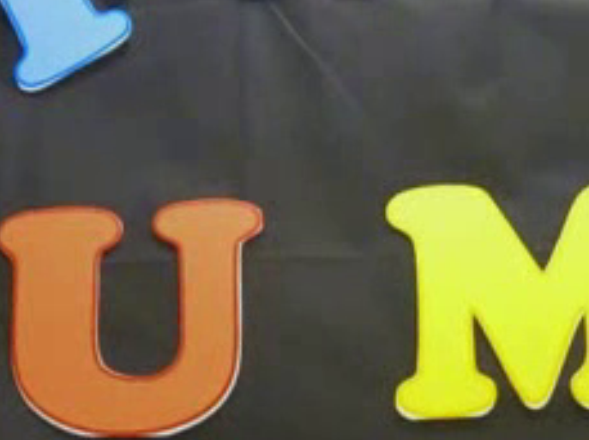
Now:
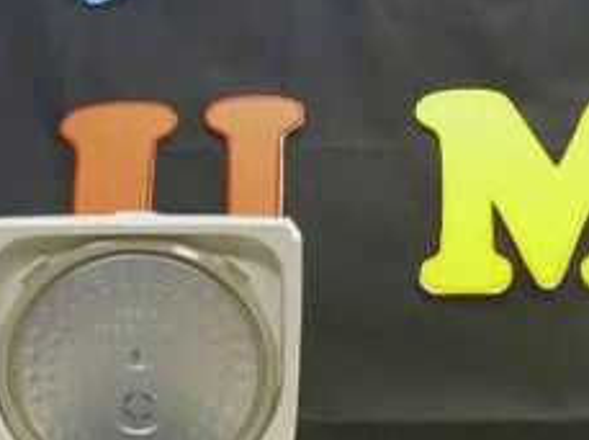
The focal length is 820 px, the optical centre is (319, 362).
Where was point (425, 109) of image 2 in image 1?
[397, 209]
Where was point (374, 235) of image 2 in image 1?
[344, 354]
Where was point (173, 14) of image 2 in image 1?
[117, 102]
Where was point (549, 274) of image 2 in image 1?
[536, 392]
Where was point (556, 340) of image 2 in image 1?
out of view
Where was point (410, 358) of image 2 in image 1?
out of view
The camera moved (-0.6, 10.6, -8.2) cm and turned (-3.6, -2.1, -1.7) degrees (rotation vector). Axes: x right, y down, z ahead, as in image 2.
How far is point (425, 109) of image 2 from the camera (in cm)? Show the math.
Same point in image 1: (397, 209)
Lens distortion: too large to triangulate
Estimated depth ≈ 94.2 cm
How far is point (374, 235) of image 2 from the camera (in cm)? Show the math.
Same point in image 1: (344, 354)
Lens distortion: too large to triangulate
Estimated depth ≈ 95.1 cm
